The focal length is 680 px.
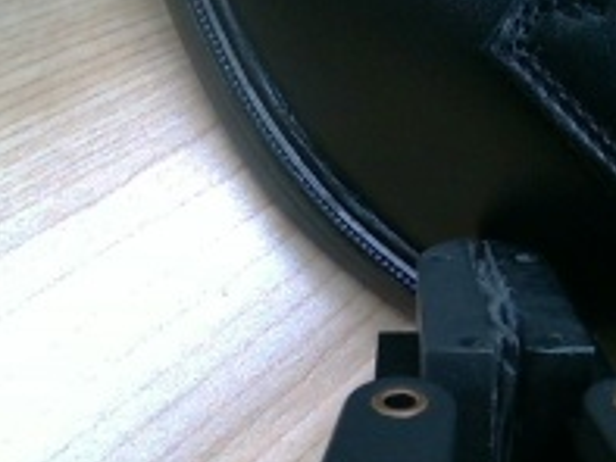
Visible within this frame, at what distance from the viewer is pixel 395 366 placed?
0.087 m

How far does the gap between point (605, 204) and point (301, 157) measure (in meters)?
0.062

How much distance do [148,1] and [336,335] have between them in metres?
0.078

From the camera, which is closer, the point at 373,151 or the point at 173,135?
the point at 373,151

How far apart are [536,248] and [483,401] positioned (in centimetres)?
2.5

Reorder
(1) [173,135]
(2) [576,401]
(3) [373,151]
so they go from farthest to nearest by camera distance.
(1) [173,135] → (3) [373,151] → (2) [576,401]

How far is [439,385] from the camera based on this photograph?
75 mm

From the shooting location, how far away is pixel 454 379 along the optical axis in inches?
2.92

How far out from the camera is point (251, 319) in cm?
12.6

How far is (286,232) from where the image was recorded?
0.133 metres

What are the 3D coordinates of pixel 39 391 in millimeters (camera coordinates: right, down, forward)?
(-43, 27, 117)

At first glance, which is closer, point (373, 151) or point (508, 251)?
point (508, 251)

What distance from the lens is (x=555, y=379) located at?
0.073 metres

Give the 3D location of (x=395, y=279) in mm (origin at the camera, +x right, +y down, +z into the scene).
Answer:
(16, 9, 120)

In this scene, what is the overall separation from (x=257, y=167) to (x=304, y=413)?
0.048 m

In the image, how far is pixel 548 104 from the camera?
0.287ft

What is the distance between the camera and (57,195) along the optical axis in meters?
0.129

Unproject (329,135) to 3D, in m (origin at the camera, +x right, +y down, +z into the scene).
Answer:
(0.004, -0.017, 0.122)

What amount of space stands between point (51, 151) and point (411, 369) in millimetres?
81

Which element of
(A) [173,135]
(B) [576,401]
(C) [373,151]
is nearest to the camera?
(B) [576,401]

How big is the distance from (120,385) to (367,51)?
0.225 feet

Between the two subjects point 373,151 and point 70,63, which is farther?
point 70,63

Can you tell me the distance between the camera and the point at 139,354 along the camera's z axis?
0.121 meters
